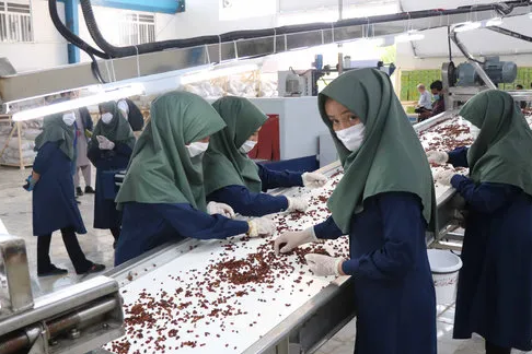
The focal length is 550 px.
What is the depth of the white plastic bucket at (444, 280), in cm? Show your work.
Edges: (438, 249), (448, 306)
Actual size: about 27.7 cm
Size in the image = sqrt((448 - 438)^2 + (306 - 249)^2) = 58 px
Depth = focal length * actual size / size in the image = 550 * 27.7 / 58 = 262.7 cm
